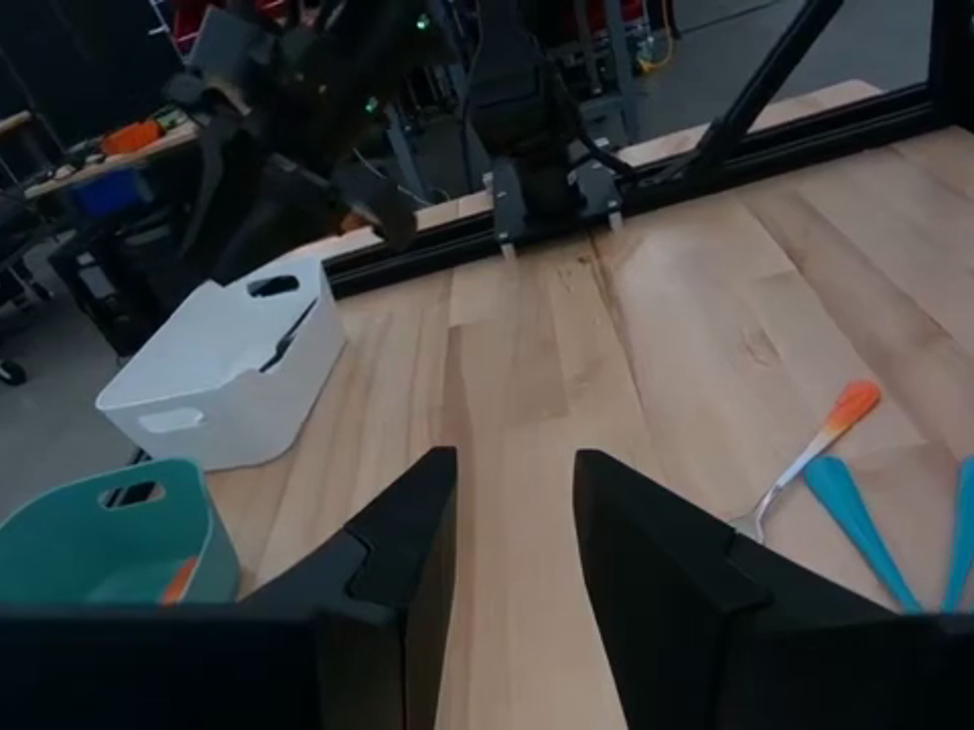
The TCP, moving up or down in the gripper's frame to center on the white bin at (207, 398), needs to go 12 centimeters down.
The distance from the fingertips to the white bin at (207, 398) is 40 centimeters.
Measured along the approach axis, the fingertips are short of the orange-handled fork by 25 centimeters.
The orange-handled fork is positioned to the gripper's right.
